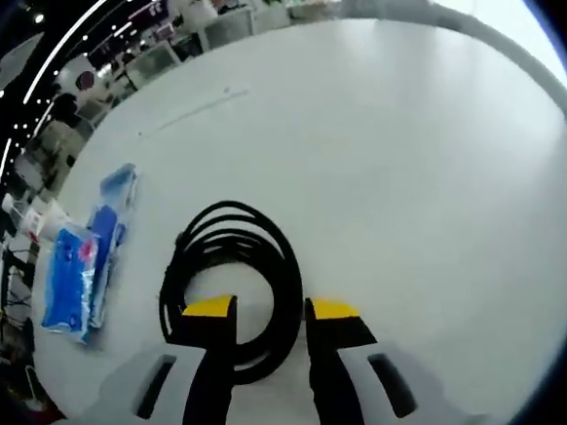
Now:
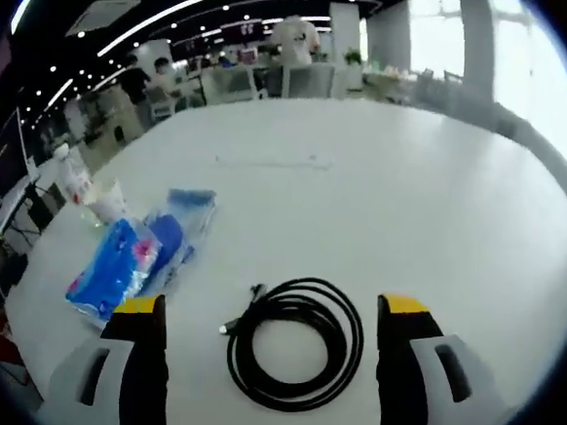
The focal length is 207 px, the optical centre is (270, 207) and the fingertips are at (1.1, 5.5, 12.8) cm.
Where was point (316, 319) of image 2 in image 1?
[243, 252]
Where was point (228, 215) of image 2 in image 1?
[153, 181]
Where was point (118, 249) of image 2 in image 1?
[68, 259]
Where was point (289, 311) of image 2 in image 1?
[213, 253]
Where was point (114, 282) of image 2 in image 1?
[74, 293]
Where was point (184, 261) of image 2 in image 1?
[119, 242]
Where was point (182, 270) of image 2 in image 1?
[121, 252]
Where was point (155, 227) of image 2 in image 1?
[95, 224]
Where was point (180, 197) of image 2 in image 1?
[109, 184]
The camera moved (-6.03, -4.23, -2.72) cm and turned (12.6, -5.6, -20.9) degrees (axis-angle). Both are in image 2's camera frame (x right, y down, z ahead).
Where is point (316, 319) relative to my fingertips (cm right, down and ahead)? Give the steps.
Match in image 1: (243, 252)
Lens distortion: too large to triangulate
Depth by eye ≈ 15.9 cm
Right of the camera ≈ 4.0 cm
Down from the camera ≈ 9.8 cm
From the fingertips = (right, down, depth) - fingertips = (4.0, 9.8, 15.9) - (1.1, 5.5, 12.8) = (2.9, 4.3, 3.1) cm
Between the fingers? no
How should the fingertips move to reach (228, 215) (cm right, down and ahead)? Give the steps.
Match in image 1: (153, 181)
Lens distortion: too large to triangulate
Depth by eye ≈ 28.5 cm
Right of the camera = (x - centre x) * depth / focal length = (228 - 270) * 28.5 / 207 = -5.8 cm
Down from the camera = (y - centre y) * depth / focal length = (215 - 207) * 28.5 / 207 = 1.1 cm
From the fingertips = (right, down, depth) - fingertips = (-5.8, 1.1, 28.5) - (1.1, 5.5, 12.8) = (-6.9, -4.4, 15.7) cm
Between the fingers? no
